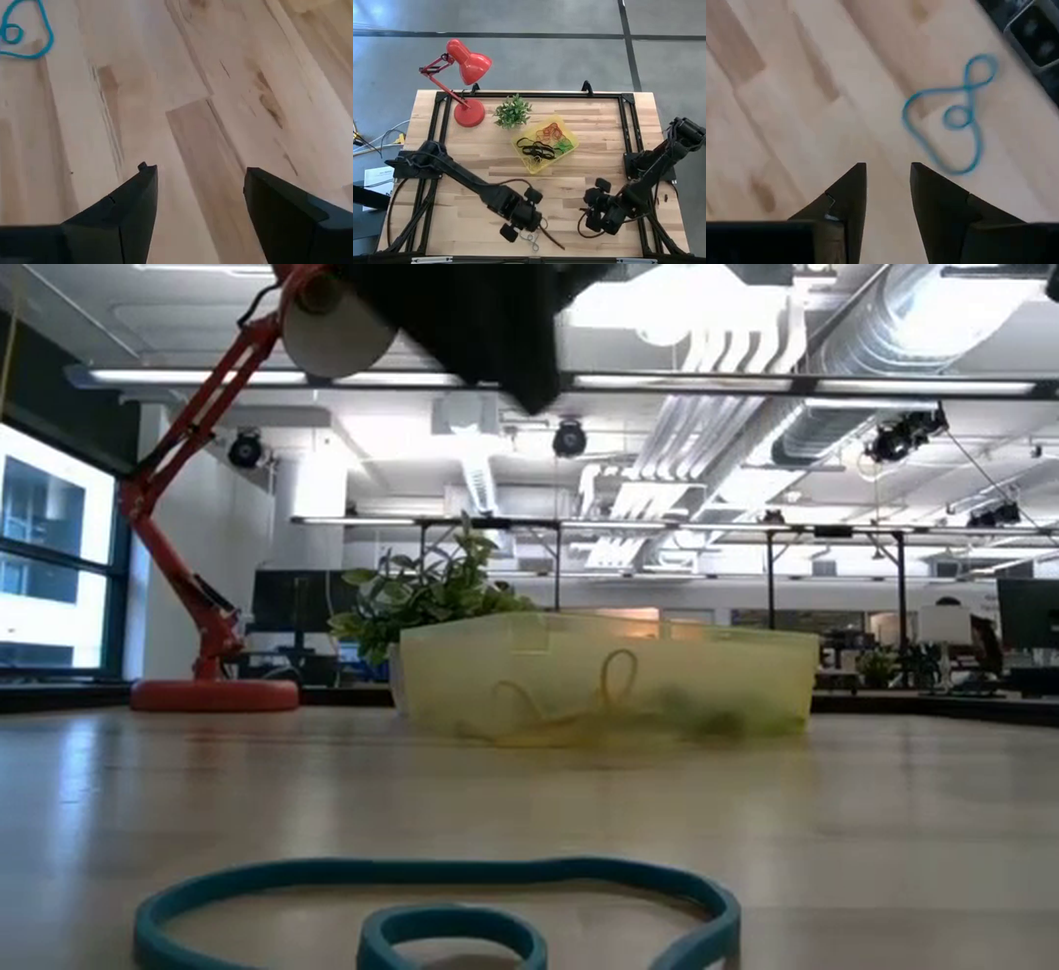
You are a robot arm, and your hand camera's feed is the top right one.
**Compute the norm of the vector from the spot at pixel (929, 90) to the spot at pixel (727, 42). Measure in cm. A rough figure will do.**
19 cm.

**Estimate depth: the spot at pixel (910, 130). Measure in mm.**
204 mm.

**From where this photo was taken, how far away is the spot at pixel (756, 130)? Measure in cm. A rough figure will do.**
21 cm.

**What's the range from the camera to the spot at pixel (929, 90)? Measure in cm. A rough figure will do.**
20 cm.

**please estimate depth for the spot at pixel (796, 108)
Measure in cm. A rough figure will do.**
21 cm.

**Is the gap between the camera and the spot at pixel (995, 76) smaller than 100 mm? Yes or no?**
No.

